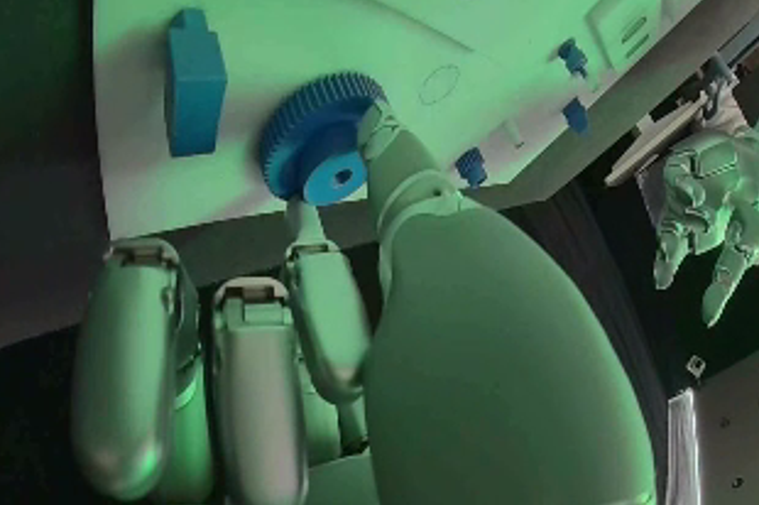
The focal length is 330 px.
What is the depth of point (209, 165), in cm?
11.8
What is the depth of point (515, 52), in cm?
15.4
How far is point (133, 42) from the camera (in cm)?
6.4
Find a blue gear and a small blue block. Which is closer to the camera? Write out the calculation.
Blue gear: pixel (309, 150), depth: about 12.0 cm
Small blue block: pixel (194, 77), depth: about 5.8 cm
Compare the depths: 5.8 < 12.0
Closer: small blue block
